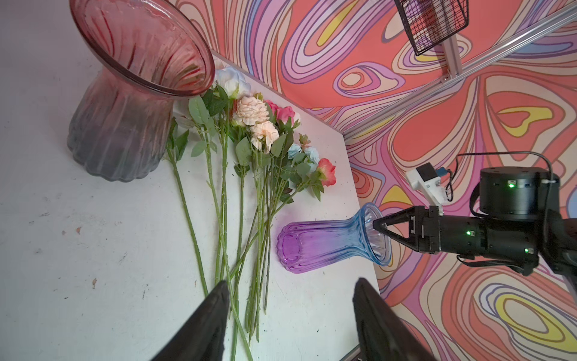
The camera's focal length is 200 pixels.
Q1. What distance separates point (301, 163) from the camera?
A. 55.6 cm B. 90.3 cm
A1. A. 55.6 cm

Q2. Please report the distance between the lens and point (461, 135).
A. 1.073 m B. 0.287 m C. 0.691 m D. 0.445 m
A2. C. 0.691 m

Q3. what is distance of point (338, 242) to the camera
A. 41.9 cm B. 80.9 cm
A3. A. 41.9 cm

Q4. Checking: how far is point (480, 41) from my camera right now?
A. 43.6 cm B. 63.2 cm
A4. B. 63.2 cm

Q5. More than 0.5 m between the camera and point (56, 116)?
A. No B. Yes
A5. A. No

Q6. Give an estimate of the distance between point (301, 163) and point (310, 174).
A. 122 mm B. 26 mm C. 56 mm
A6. C. 56 mm

